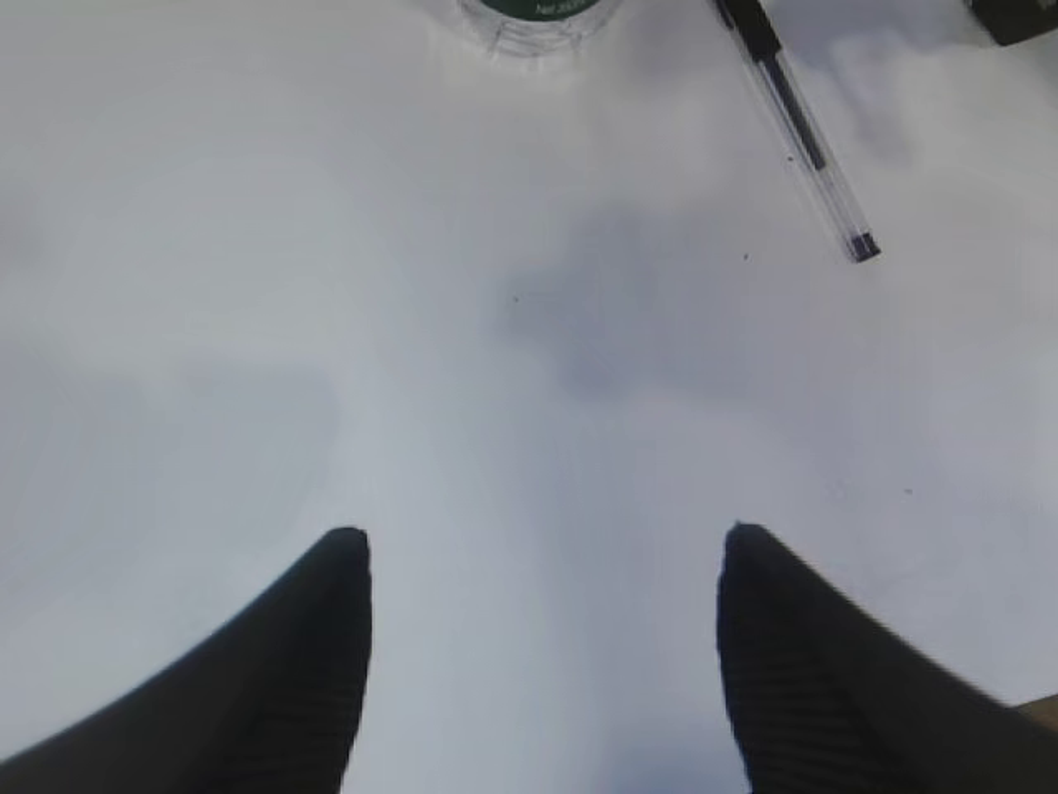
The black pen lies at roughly 29.6 cm from the camera.
